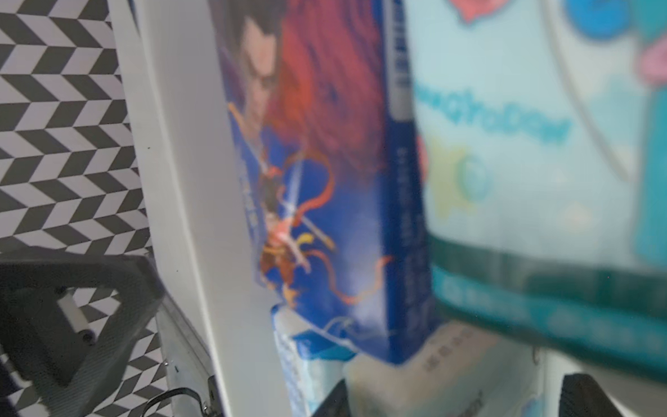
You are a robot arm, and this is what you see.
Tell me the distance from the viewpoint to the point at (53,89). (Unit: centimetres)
47.6 centimeters
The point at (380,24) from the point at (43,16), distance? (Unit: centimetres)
51.6 centimeters
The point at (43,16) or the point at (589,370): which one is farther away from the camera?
the point at (43,16)
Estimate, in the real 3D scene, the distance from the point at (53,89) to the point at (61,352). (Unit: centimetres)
39.6 centimeters
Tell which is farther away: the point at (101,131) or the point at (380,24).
the point at (101,131)
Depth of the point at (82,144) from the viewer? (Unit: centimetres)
51.1 centimeters
